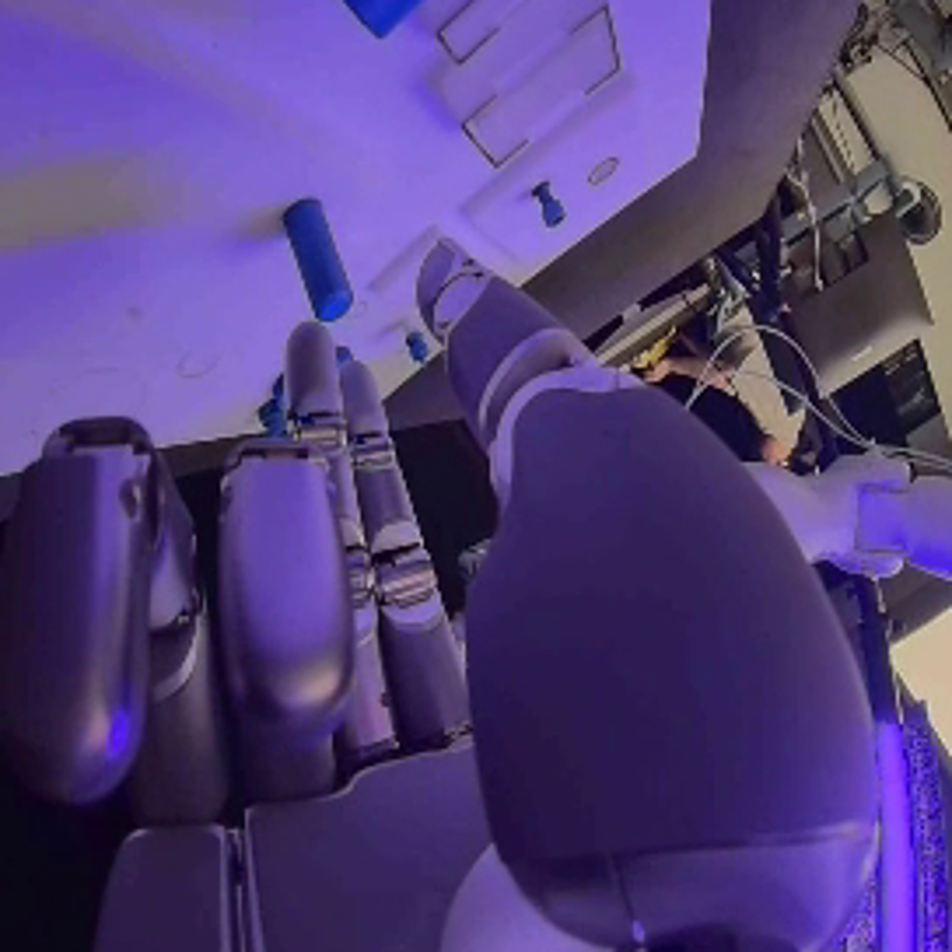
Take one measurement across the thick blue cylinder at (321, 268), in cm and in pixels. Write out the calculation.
Actual size ≈ 4.7 cm
Edge pixels: (298, 201), (338, 317)
Apparent size = √((338 − 298)² + (317 − 201)²) = 123 px
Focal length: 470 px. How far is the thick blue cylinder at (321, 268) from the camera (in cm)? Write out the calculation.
Depth = focal length × actual size ÷ apparent size = 470 × 4.7 ÷ 123 = 18.0 cm
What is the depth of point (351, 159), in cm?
17.4
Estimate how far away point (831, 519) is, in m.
0.42
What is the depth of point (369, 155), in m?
0.18
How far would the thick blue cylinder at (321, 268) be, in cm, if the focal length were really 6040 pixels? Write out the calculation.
Depth = focal length × actual size ÷ apparent size = 6040 × 4.7 ÷ 123 = 230.8 cm
